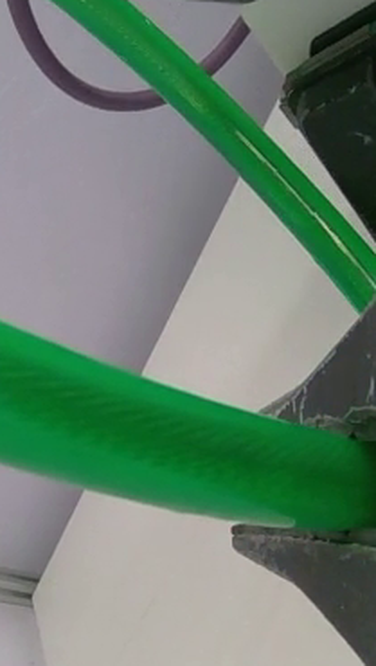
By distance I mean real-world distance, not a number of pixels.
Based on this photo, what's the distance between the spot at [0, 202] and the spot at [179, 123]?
Approx. 18.6 cm.
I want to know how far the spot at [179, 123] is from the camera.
Approx. 78.4 cm.
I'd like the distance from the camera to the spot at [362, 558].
Approx. 8.3 cm.
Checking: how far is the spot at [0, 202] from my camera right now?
Approx. 75.4 cm.
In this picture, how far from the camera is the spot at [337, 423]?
Approx. 9.4 cm.
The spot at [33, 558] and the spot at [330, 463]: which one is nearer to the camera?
The spot at [330, 463].
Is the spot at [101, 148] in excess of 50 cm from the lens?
Yep.
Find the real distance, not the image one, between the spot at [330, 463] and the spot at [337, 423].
Approx. 0.8 cm.
